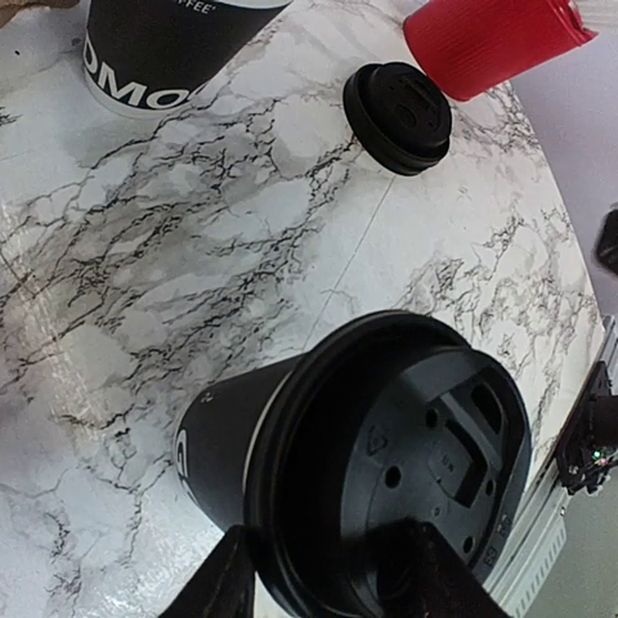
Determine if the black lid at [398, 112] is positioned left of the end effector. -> no
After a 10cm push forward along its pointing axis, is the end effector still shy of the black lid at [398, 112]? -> yes
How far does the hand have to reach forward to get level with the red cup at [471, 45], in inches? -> 12.5in
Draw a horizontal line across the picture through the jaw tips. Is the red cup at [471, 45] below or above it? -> above
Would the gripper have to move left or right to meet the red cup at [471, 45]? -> right
